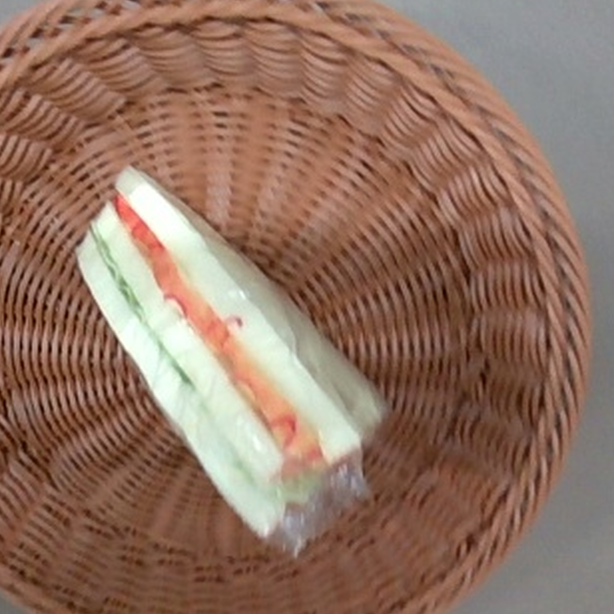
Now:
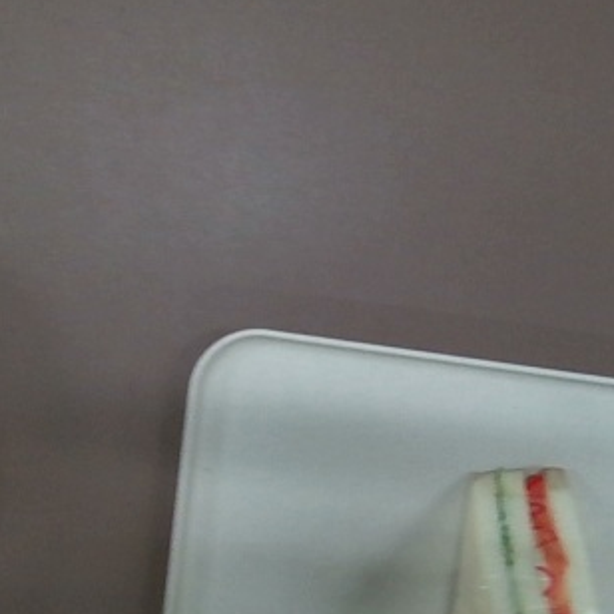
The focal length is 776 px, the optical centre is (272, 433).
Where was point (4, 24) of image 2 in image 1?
out of view
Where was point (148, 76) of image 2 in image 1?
out of view
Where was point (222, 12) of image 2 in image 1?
out of view
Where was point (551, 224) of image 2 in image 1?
out of view
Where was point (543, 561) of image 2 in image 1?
out of view
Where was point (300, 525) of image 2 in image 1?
out of view
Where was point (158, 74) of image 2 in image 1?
out of view
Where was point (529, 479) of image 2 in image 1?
out of view
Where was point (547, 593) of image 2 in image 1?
out of view
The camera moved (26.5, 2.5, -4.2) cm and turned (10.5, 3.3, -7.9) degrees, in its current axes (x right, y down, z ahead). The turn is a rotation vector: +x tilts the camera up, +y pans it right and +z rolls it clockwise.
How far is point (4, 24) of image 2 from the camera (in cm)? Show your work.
Same point in image 1: out of view, so can't triangulate
Estimated depth ~ 36.3 cm
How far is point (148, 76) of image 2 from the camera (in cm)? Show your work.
Same point in image 1: out of view, so can't triangulate
Estimated depth ~ 36.6 cm
